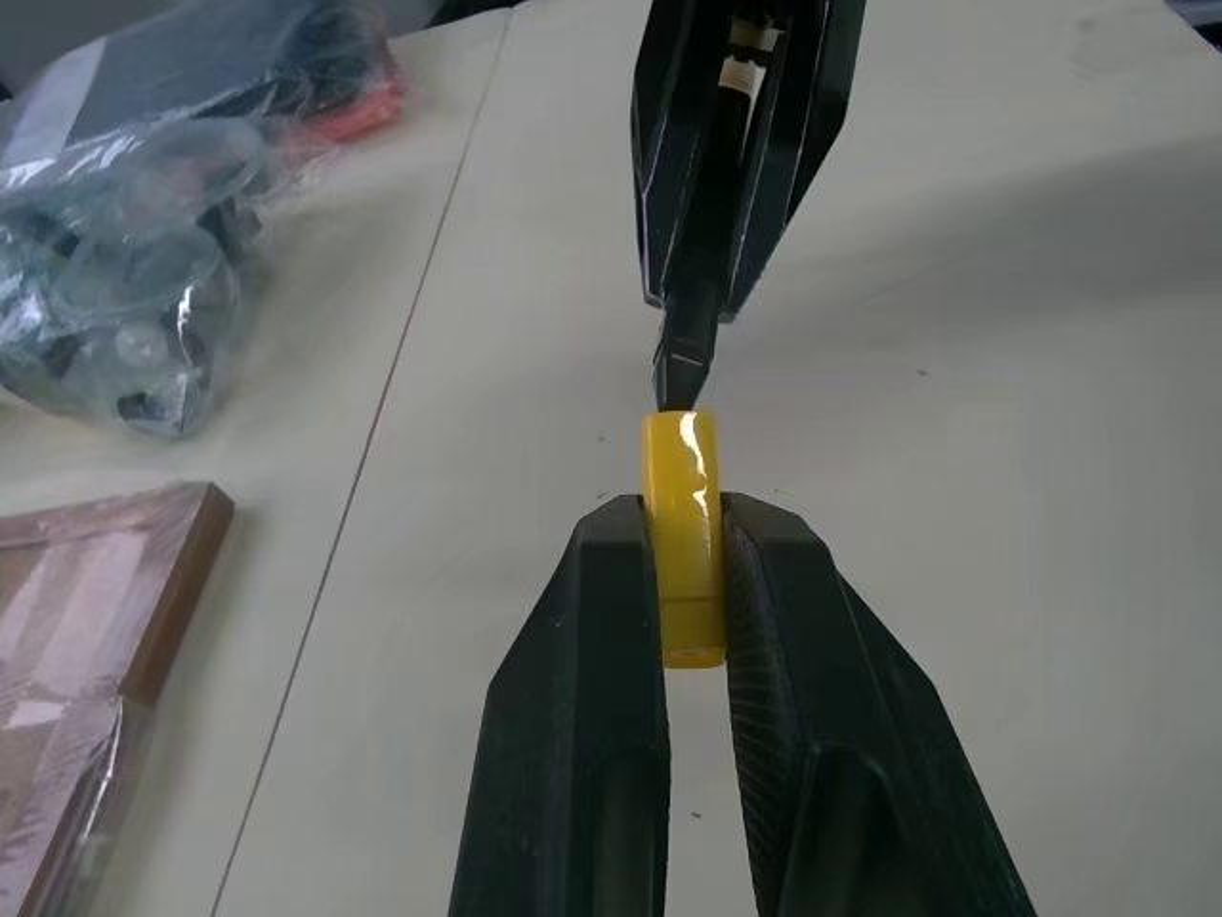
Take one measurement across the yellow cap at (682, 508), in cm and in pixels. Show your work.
Actual size ≈ 3.3 cm
Endpoints: (676, 414), (694, 667)
Apparent size = √((694 - 676)² + (667 - 414)²) = 254 px
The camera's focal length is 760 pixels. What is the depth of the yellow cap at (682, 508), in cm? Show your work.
Depth = focal length × actual size / apparent size = 760 × 3.3 / 254 = 9.9 cm
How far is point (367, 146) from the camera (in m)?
0.484
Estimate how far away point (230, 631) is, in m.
0.265
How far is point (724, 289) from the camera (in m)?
0.126
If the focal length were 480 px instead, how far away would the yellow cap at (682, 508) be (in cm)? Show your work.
Depth = focal length × actual size / apparent size = 480 × 3.3 / 254 = 6.2 cm
